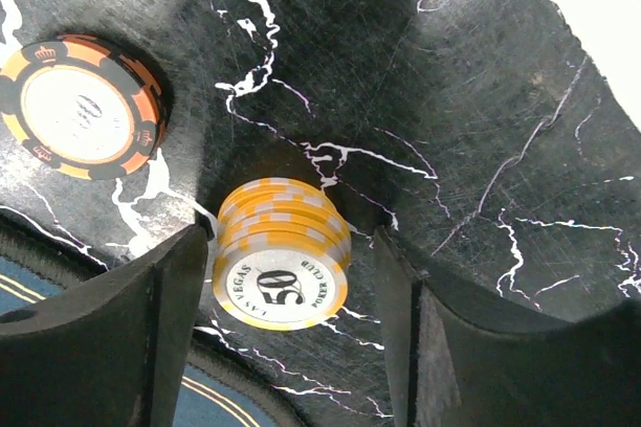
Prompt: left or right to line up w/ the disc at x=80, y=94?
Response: left

